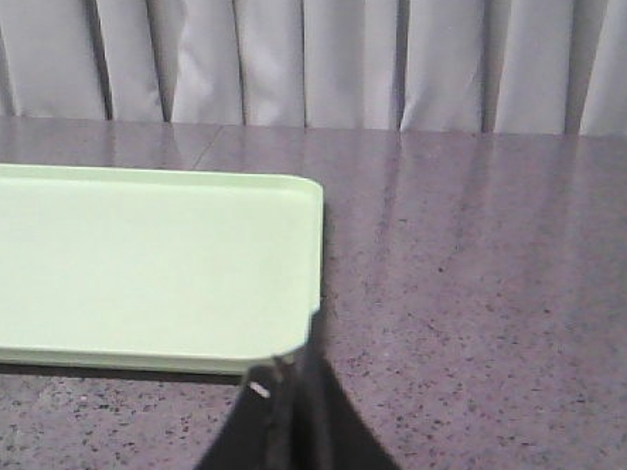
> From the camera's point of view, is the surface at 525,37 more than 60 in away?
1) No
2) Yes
1)
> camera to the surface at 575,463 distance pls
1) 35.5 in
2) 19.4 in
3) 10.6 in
3)
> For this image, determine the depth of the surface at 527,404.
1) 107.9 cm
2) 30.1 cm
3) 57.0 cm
2)
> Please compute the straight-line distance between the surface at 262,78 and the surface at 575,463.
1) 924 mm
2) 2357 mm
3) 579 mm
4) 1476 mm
3)
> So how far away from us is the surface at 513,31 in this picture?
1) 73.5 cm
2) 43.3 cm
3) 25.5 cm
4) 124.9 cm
1)
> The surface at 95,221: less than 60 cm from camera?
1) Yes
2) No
1)
